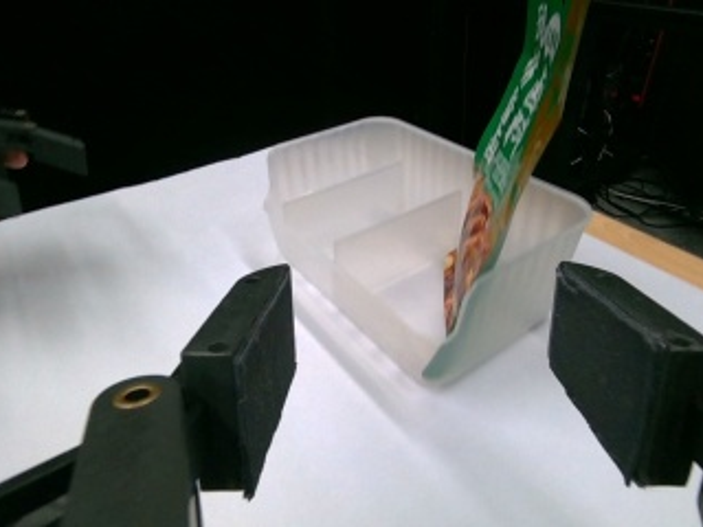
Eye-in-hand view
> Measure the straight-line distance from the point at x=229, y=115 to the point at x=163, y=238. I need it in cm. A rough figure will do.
About 92 centimetres
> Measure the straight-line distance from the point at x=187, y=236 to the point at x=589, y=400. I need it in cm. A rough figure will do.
About 43 centimetres
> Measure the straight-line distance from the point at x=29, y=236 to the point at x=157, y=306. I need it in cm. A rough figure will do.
About 19 centimetres
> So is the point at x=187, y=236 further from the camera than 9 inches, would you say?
Yes
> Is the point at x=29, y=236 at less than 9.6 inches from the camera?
No
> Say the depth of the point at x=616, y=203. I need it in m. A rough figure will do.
About 1.79 metres
